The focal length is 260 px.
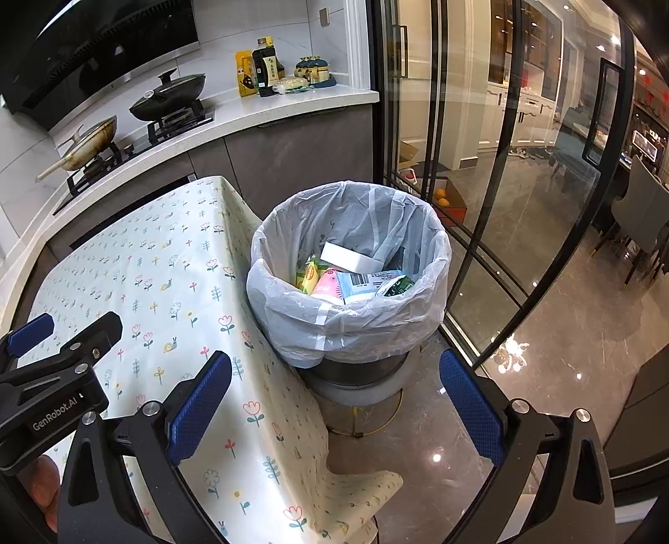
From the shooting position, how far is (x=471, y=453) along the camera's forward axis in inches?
27.33

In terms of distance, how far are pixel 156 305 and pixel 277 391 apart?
188 mm

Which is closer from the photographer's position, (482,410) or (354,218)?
(482,410)

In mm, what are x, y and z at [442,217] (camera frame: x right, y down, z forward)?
(350, -211, 789)

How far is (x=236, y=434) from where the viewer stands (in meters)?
0.18

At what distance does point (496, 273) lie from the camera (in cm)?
64.0

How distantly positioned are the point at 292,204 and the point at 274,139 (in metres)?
0.49

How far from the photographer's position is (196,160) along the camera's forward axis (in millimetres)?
645

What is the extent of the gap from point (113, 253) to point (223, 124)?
473 mm

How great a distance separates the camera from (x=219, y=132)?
0.61m

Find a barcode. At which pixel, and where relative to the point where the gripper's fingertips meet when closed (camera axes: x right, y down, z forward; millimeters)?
(357, 278), offset (32, -41, 272)

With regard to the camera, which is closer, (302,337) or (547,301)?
(302,337)

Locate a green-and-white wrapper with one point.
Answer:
(395, 287)

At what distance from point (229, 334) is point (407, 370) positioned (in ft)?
1.19

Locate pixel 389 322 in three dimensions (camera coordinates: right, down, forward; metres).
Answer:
(0.052, 0.040, 0.251)

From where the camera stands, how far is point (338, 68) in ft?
2.57

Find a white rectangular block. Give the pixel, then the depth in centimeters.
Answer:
(351,257), 40.2 centimeters

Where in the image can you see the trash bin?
(346, 317)

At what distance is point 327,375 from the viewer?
44.8cm

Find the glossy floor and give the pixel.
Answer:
(564, 359)

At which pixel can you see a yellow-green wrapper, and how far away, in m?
[309, 274], 0.425 m

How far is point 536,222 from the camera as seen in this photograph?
460mm

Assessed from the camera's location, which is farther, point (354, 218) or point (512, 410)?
point (354, 218)
